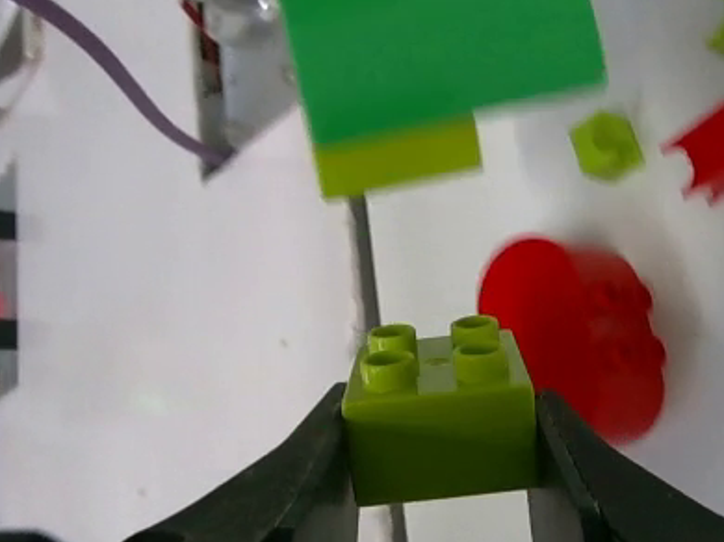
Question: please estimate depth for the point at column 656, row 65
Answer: 8.2 in

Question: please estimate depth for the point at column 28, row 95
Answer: 29.9 in

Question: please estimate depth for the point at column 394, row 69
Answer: 2.9 in

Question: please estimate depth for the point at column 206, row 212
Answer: 16.9 in

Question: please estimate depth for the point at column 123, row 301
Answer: 20.5 in

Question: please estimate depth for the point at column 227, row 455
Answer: 15.2 in

